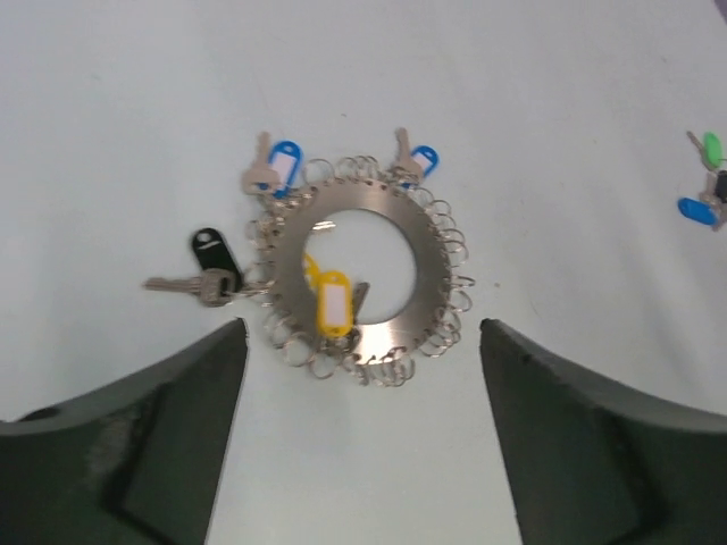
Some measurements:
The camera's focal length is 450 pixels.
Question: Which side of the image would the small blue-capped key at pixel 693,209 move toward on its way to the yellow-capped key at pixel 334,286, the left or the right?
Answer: left

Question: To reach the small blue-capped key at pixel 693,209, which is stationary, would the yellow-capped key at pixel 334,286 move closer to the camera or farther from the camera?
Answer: farther

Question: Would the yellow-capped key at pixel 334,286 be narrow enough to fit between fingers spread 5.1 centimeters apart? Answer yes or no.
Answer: yes

